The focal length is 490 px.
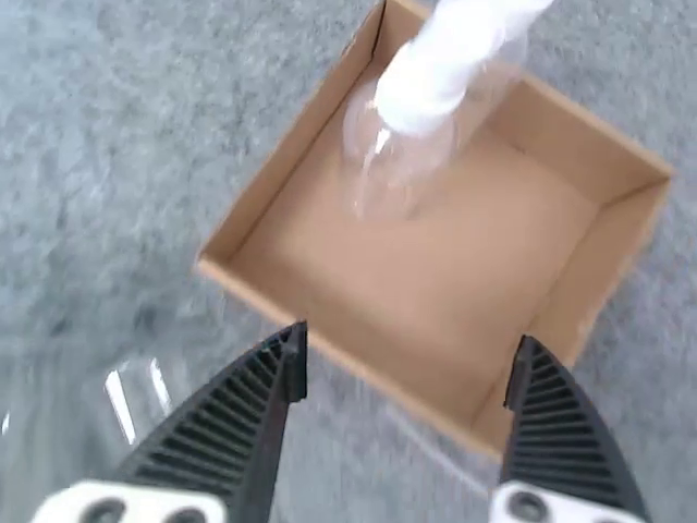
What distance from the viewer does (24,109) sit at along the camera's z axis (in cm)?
27.1

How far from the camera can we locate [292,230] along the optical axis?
263mm

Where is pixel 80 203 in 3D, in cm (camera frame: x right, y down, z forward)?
(-14.9, -3.2, 26.4)

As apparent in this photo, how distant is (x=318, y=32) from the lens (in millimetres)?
294

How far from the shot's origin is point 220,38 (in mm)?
288

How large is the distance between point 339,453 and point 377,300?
81mm

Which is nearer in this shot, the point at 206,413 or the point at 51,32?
the point at 206,413

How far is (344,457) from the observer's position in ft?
0.83

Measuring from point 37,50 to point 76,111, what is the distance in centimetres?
4.6

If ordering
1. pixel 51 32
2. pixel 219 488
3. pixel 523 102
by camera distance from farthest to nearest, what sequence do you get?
1. pixel 51 32
2. pixel 523 102
3. pixel 219 488

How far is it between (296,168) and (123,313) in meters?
0.12

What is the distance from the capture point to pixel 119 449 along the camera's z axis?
0.24 metres

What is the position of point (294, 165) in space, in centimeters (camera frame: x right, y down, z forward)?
(-3.5, -5.3, 26.6)

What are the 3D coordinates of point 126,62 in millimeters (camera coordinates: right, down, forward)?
(-132, -114, 281)

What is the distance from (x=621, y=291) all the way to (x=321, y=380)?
17.2 centimetres

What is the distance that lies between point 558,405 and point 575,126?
0.18m

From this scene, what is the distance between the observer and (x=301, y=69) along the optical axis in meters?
0.29

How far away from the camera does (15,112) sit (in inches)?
10.64

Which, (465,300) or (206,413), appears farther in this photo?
(465,300)

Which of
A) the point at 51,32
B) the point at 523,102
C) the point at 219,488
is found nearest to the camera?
the point at 219,488

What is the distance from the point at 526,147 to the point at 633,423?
0.524 ft

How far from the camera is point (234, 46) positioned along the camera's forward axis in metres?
0.29

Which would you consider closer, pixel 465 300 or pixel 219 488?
pixel 219 488
